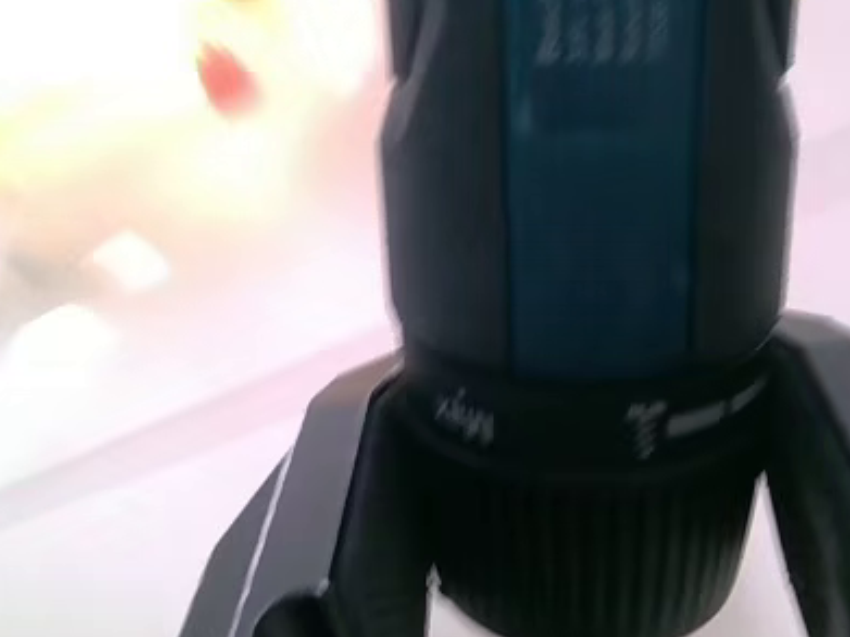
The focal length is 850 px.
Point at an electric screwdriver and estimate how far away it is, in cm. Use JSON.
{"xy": [590, 135], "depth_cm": 6.2}
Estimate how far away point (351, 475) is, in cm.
6.9
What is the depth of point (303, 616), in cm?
6.1
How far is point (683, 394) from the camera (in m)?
0.07
